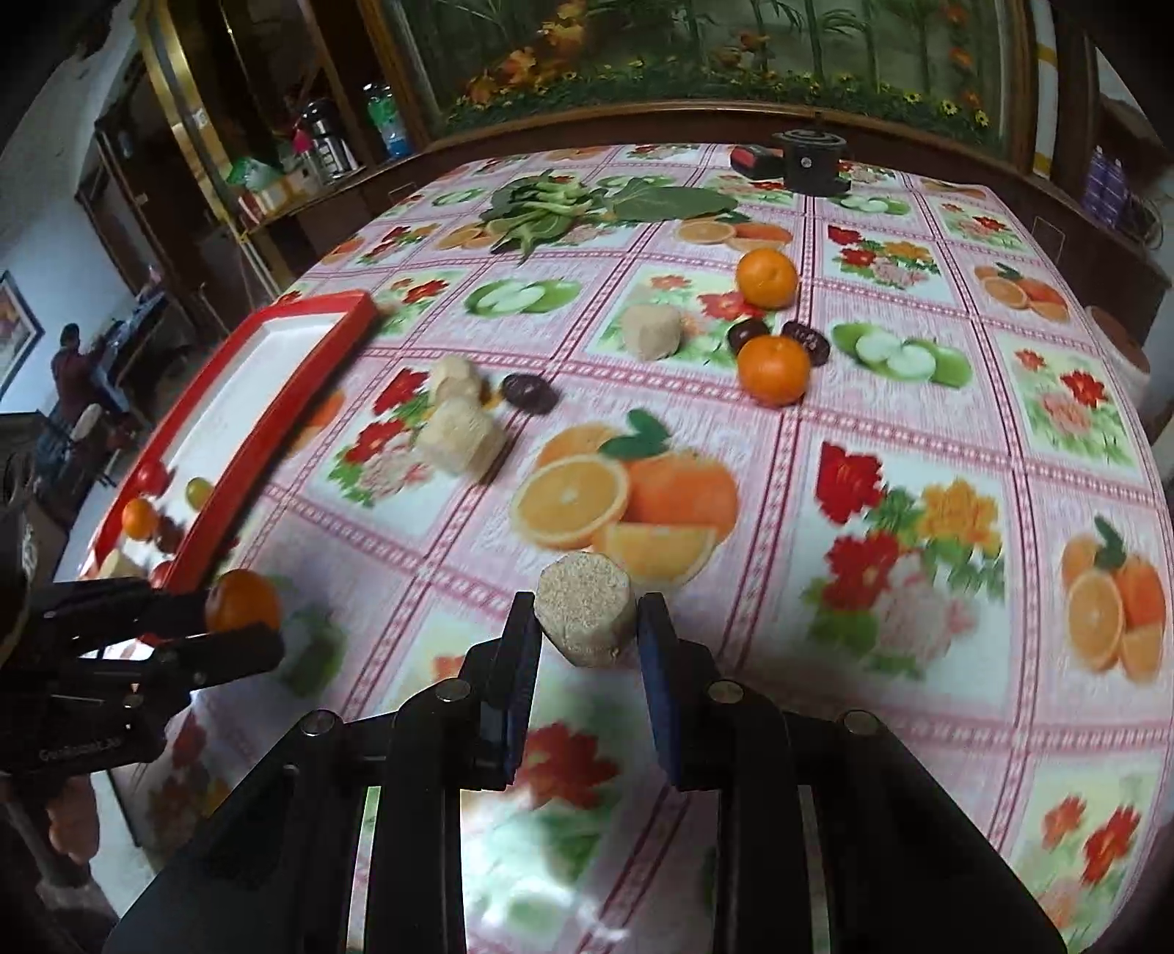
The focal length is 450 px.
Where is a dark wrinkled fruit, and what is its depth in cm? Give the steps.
Pixel: (527, 392)
Opposite edges: (503, 379), (555, 405)
Span in the image = √((555 − 503)² + (405 − 379)²) = 58 px
Actual span ≈ 2.8 cm
Depth = focal length × actual span / span in the image = 450 × 2.8 / 58 = 21.7 cm
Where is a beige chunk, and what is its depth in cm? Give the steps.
Pixel: (585, 604)
Opposite edges: (535, 609), (635, 609)
Span in the image = 635 − 535 = 100 px
Actual span ≈ 2.4 cm
Depth = focal length × actual span / span in the image = 450 × 2.4 / 100 = 10.8 cm
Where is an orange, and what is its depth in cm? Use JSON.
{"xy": [768, 279], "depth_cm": 20.9}
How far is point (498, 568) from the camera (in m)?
0.171
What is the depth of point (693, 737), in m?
0.069
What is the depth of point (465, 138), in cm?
103.0
